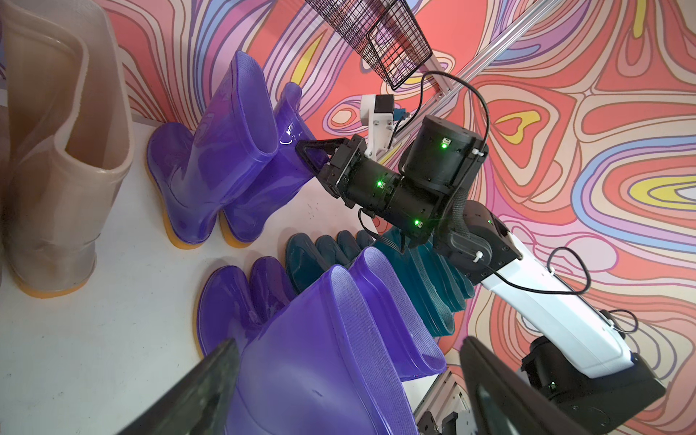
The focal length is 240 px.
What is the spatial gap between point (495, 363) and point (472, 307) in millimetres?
783

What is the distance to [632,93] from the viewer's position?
1.818ft

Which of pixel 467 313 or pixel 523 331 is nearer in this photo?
pixel 523 331

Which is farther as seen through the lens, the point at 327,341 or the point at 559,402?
the point at 559,402

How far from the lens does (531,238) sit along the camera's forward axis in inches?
26.09

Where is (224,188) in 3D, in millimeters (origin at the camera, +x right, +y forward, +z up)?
(-156, 305, 30)

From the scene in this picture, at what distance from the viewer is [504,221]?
70.5 cm

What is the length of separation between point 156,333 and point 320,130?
60.5 centimetres

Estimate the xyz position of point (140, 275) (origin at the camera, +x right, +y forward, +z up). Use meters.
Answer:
(-0.301, 0.350, -0.083)

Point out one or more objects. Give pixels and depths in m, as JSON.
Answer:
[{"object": "translucent purple rubber rain boots", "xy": [226, 158], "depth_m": 0.278}]

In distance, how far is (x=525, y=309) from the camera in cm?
29.5

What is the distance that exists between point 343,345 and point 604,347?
1.040 feet

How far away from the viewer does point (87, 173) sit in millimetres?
139

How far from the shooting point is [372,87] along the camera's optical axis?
706mm

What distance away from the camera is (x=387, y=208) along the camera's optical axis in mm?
295

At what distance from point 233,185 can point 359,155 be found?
16.1 cm

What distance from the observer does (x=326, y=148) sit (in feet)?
1.106

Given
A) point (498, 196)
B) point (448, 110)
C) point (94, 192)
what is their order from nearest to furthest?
point (94, 192), point (498, 196), point (448, 110)
